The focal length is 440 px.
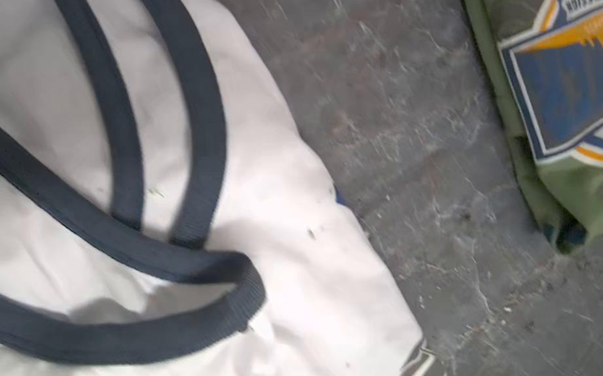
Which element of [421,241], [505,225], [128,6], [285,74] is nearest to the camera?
[128,6]

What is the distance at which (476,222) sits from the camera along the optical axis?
0.919ft

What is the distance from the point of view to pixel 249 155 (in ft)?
0.723

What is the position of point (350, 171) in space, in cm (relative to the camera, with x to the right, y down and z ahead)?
(2.2, -0.7, 24.7)

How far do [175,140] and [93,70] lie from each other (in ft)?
0.157

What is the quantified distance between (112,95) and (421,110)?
0.551ft

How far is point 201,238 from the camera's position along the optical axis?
0.203 m

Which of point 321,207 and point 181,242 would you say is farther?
point 321,207

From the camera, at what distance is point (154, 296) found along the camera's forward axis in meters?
0.188

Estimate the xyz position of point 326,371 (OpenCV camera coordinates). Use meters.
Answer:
(0.011, 0.087, 0.228)

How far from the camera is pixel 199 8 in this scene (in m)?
0.215

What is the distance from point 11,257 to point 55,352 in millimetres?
44

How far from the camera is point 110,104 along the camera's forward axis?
7.28 inches

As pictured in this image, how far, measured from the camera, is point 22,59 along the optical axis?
17.6 cm

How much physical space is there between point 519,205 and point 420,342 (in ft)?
0.317

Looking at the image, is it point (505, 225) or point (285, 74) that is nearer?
point (285, 74)

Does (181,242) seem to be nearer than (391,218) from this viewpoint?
Yes

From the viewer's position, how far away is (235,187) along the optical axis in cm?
21.5

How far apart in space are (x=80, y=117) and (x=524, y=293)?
0.260 meters

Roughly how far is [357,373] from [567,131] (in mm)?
155

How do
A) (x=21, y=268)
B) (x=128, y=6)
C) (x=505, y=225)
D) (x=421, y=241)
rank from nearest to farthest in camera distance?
(x=21, y=268) < (x=128, y=6) < (x=421, y=241) < (x=505, y=225)

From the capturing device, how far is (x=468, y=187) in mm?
280

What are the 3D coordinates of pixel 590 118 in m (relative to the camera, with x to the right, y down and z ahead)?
(0.137, -0.031, 0.273)
